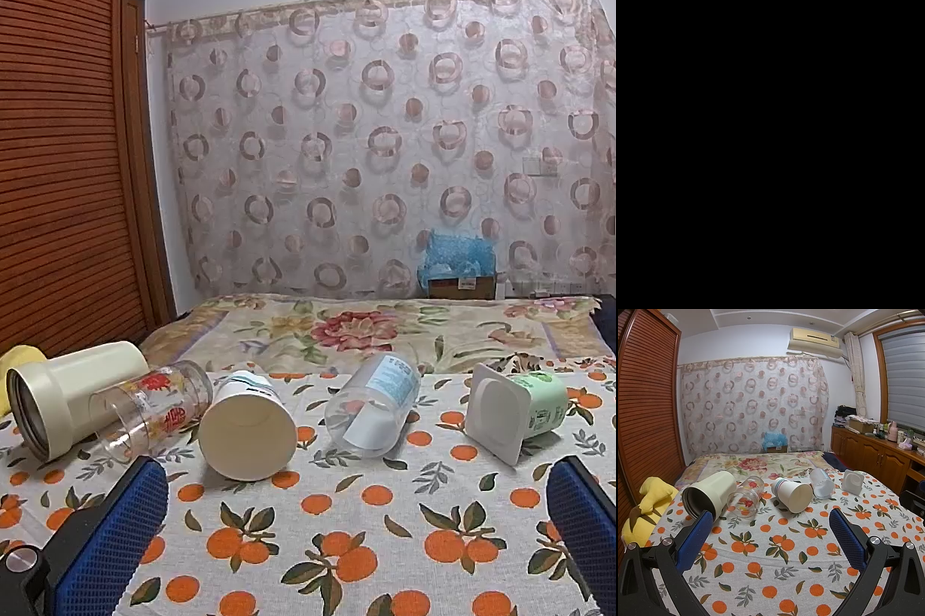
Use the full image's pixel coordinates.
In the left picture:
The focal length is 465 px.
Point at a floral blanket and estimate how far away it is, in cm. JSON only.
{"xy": [398, 338], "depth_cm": 130.0}
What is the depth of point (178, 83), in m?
2.081
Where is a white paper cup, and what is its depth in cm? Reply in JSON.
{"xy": [247, 428], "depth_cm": 32.1}
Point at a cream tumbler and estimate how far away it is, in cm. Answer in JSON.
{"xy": [74, 398], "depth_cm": 35.2}
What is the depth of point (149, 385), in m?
0.367
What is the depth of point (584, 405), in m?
0.387
